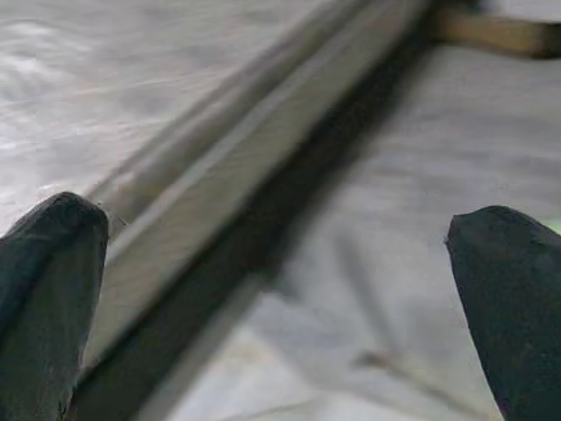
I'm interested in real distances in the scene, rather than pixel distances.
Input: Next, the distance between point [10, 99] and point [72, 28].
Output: Roughly 22.2 cm.
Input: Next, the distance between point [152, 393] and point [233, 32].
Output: Roughly 60.1 cm.
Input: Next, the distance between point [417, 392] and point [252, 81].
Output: Roughly 55.1 cm.
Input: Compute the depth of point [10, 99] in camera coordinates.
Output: Estimated at 71.5 cm.
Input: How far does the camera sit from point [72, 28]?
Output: Looks like 87.2 cm.
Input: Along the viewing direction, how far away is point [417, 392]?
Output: 85.5 cm or so.
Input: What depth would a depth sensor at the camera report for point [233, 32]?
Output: The depth is 85.9 cm.
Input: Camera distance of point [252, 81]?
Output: I'd say 79.3 cm.
